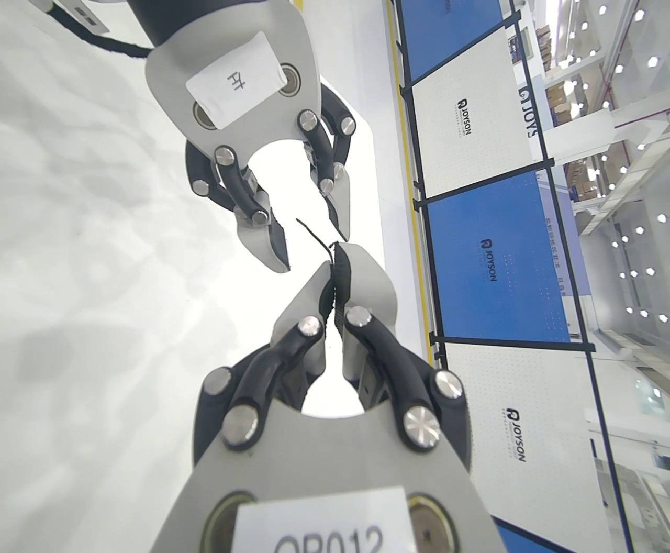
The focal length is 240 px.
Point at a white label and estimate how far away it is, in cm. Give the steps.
Position in the image: (247, 75)
Edges: (201, 106), (275, 55)
Span in the image = √((275 − 201)² + (106 − 55)²) = 90 px
True span ≈ 3.9 cm
Depth = focal length × true span / span in the image = 240 × 3.9 / 90 = 10.4 cm
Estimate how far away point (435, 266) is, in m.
2.341
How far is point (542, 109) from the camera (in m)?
1.962
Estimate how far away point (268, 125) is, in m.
0.114
